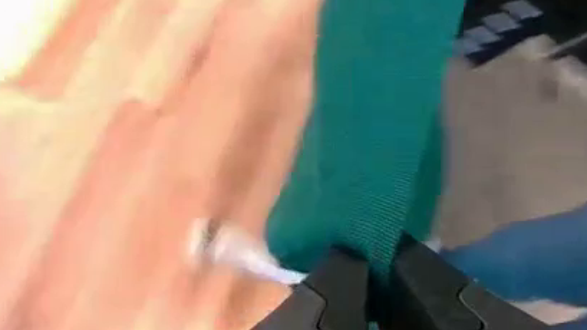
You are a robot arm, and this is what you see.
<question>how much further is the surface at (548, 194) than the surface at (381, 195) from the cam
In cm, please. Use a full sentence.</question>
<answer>The surface at (548, 194) is more remote from the camera than the surface at (381, 195) by 166.7 centimeters.</answer>
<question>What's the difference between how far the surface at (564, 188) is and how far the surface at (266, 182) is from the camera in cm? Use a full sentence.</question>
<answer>The distance from the camera to the surface at (564, 188) exceeds that to the surface at (266, 182) by 137.0 centimeters.</answer>
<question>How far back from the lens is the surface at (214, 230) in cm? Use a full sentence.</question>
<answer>Judging by eye, the surface at (214, 230) is 41.2 centimeters from the camera.</answer>
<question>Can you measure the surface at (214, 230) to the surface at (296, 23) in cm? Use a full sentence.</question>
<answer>The segment joining the surface at (214, 230) and the surface at (296, 23) has a length of 23.8 centimeters.</answer>
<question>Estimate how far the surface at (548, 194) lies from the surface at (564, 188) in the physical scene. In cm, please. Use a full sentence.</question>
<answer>Measured point to point, the surface at (564, 188) and the surface at (548, 194) are 10.8 centimeters apart.</answer>
